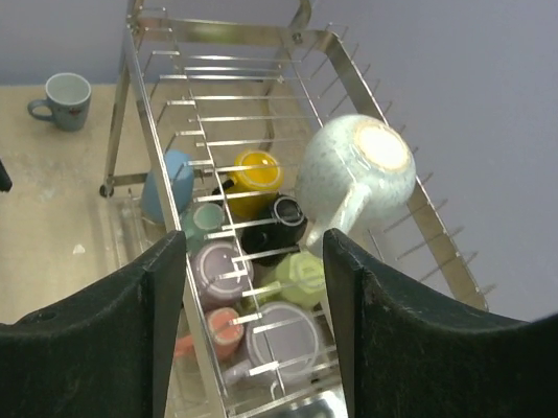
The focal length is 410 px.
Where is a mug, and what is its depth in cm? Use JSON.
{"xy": [356, 176], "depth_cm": 31.3}
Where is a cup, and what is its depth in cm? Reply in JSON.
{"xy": [68, 90], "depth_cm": 67.3}
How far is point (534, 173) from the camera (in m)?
0.52
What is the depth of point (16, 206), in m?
0.63
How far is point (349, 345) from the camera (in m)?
0.11
